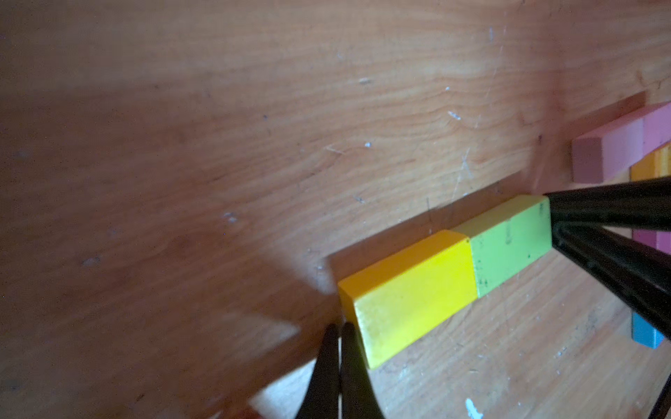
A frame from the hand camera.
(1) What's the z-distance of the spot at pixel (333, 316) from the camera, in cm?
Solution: 9.1 cm
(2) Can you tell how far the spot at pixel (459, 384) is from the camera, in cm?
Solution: 12.4 cm
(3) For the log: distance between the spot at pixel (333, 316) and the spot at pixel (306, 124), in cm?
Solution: 6.8 cm
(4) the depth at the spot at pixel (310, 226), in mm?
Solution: 84 mm
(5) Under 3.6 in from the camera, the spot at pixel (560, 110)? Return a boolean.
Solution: false
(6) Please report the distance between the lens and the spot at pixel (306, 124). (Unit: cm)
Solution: 8.0 cm
